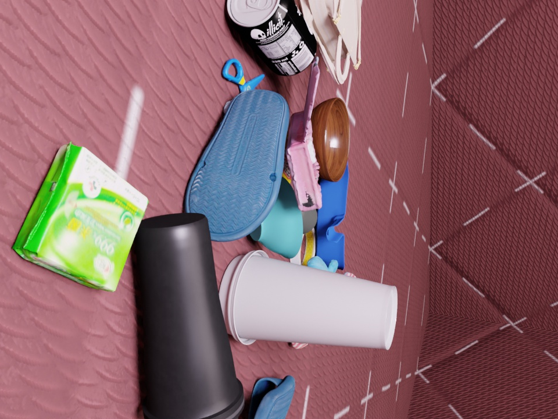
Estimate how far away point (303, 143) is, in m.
0.721
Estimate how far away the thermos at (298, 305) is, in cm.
72.1
